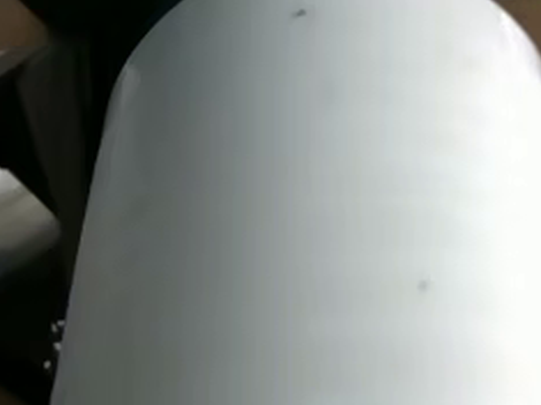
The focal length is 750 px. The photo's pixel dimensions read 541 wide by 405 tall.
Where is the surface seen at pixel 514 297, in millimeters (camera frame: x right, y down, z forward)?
(23, 9, 72)

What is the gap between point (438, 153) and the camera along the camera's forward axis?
0.082 meters

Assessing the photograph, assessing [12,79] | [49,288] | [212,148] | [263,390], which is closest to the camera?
[263,390]

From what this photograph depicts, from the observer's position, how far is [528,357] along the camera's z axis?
6.8 centimetres

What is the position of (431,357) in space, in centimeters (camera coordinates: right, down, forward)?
(1.4, 1.3, 6.6)

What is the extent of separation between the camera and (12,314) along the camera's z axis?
0.547m

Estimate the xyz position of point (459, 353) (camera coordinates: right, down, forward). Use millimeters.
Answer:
(17, 13, 67)

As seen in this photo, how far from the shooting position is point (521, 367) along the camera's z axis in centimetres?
6.7

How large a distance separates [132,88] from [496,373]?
6.5 cm

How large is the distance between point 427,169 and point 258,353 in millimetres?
27

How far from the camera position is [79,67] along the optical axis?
159 millimetres

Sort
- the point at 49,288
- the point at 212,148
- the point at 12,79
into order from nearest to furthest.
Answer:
the point at 212,148 < the point at 12,79 < the point at 49,288

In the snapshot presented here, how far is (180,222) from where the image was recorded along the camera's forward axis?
0.081 meters

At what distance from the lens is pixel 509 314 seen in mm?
70

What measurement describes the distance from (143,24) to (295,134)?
0.301 ft

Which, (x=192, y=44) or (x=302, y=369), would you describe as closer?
(x=302, y=369)

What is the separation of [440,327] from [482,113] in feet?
0.103

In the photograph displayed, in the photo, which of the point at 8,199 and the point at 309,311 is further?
the point at 8,199

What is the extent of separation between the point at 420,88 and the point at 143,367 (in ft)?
0.145

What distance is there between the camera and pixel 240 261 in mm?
74

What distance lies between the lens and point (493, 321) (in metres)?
0.070

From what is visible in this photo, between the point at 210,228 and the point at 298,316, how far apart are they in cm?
1.5

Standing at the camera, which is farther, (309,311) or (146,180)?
(146,180)
